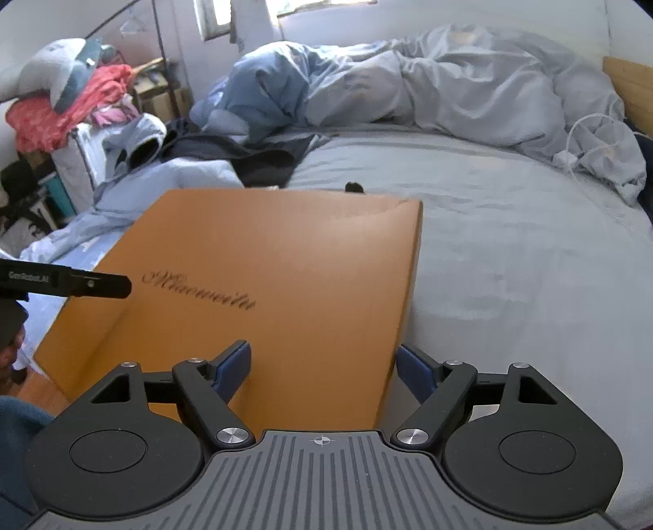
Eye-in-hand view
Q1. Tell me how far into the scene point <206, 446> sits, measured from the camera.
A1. 5.7 cm

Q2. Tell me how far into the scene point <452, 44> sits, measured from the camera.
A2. 66.5 cm

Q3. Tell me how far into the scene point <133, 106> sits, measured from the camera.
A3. 97.2 cm

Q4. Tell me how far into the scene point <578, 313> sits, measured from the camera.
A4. 23.5 cm

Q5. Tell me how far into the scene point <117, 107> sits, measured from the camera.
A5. 89.3 cm

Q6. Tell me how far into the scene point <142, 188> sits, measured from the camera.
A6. 50.2 cm

